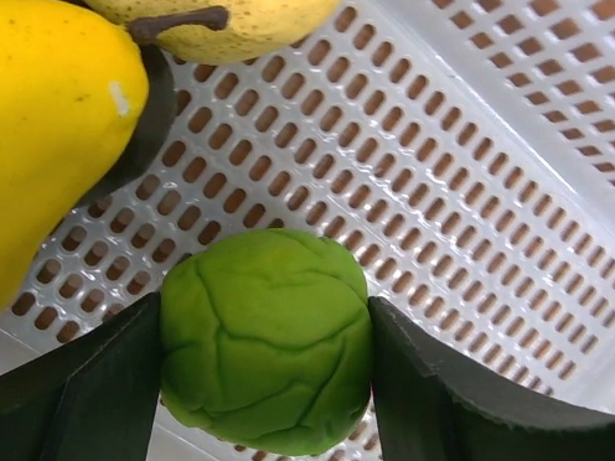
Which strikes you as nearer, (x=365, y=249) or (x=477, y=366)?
(x=477, y=366)

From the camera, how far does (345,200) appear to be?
0.192 metres

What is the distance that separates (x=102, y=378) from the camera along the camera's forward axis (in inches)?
3.66

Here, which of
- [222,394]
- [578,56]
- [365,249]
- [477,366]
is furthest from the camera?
[365,249]

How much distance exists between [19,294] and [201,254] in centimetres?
8.7

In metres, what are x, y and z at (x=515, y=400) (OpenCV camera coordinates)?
(0.031, 0.026, 0.074)

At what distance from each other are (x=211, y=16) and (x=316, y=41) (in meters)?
0.082

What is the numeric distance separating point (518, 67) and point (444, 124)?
0.033m

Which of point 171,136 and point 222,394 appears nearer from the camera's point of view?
point 222,394

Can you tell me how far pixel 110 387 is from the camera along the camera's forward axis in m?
0.098

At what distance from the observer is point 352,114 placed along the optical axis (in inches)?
7.33

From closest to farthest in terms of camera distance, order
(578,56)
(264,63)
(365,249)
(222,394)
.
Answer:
(222,394) < (578,56) < (264,63) < (365,249)

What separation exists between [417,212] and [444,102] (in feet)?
0.148

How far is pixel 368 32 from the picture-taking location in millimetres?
183

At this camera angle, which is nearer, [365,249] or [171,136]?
[171,136]

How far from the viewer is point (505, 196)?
20.6 centimetres

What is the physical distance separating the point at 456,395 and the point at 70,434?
6.3 cm

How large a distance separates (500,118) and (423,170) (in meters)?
0.039

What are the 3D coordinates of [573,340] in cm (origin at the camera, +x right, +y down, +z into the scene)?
(12.3, 5.1, 22.5)

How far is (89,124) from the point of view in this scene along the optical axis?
0.089 m

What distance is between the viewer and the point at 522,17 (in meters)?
0.156

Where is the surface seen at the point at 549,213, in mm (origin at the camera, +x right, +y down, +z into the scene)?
(105, -7, 212)

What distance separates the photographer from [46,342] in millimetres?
180
